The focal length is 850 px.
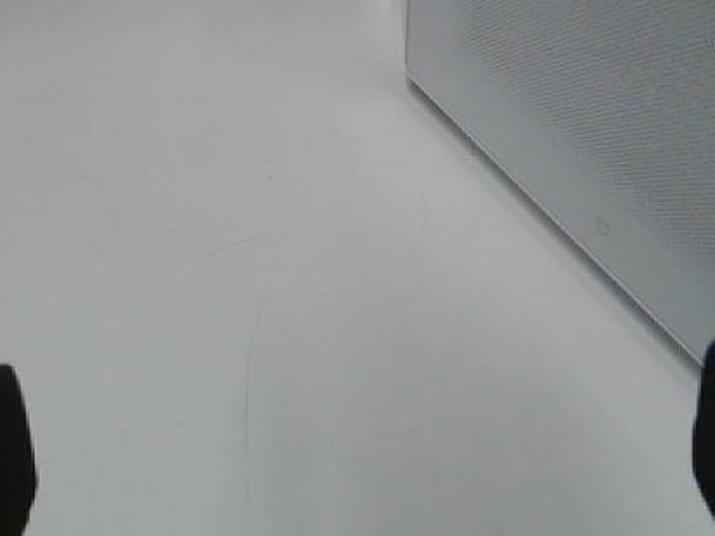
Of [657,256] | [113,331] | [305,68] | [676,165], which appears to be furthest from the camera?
[305,68]

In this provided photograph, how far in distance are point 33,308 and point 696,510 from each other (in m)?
0.33

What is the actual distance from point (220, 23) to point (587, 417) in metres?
0.37

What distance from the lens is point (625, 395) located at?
16.20 inches

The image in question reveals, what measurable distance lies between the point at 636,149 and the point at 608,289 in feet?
0.31

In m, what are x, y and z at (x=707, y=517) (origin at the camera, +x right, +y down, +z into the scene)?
(0.151, 0.107, 0.376)

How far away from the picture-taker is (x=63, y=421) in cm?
40.7

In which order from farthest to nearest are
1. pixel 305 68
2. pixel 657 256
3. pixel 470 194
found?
1. pixel 305 68
2. pixel 470 194
3. pixel 657 256

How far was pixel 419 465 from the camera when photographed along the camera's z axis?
39.1cm

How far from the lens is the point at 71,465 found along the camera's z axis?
394 millimetres

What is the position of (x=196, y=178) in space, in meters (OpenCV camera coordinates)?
(-0.095, -0.053, 0.504)

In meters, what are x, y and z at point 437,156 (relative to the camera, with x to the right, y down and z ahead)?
(0.048, -0.068, 0.513)

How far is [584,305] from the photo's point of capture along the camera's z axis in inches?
17.48

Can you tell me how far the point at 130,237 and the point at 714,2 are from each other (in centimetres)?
31.6

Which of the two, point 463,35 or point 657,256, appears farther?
point 463,35

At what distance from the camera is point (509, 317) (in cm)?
44.0

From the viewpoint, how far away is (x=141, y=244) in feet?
1.55

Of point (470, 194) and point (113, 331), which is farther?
point (470, 194)

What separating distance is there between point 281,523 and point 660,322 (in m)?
0.21

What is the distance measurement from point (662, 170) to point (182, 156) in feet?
0.92

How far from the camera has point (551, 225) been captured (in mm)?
478

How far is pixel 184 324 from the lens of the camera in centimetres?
44.0

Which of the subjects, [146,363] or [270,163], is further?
[270,163]
